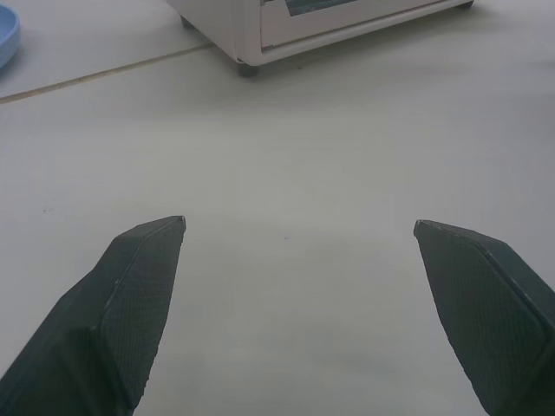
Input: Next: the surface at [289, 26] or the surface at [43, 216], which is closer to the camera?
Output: Should be the surface at [43, 216].
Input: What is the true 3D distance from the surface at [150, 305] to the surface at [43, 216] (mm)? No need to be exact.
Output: It comes to 141 millimeters.
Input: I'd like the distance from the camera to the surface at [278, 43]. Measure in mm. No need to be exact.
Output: Approximately 246 millimeters.
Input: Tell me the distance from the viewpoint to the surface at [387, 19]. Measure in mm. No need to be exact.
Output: Somewhere near 285 millimeters.
